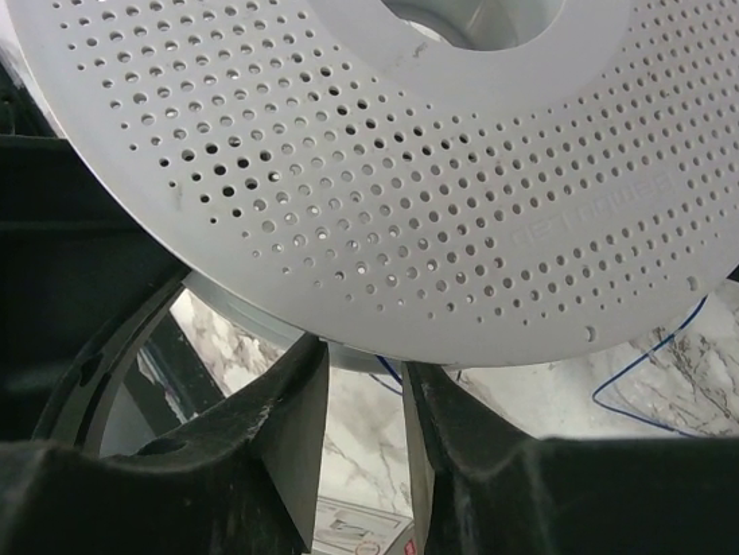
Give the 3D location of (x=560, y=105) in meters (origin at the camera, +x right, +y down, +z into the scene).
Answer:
(0.043, -0.039, 0.118)

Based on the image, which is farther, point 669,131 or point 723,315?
point 723,315

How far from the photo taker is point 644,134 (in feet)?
0.402

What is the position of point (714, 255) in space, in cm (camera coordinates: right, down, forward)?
(8.2, -0.5, 12.2)

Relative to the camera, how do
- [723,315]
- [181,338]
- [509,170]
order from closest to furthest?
1. [509,170]
2. [723,315]
3. [181,338]

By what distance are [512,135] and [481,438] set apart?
0.067 metres

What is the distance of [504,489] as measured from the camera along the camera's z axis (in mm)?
37

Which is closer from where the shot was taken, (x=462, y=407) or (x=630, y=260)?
(x=462, y=407)

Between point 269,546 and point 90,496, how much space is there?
0.047 m

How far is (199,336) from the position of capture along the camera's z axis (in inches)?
18.89

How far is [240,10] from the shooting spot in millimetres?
107

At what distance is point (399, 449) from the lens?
377 mm

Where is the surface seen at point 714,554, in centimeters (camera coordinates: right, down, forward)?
(1.9, 1.6, 2.9)

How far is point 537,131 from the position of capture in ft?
0.380

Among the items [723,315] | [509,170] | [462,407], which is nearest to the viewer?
[462,407]

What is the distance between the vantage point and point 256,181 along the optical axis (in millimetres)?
103

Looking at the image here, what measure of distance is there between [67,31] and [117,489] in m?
0.095

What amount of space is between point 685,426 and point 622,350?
0.049 m

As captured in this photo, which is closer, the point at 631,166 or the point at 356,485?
the point at 631,166

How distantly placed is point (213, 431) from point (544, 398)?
263 millimetres

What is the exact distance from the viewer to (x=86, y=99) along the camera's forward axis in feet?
0.327

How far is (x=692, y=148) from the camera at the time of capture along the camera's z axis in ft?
0.410

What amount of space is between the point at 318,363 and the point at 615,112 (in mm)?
93
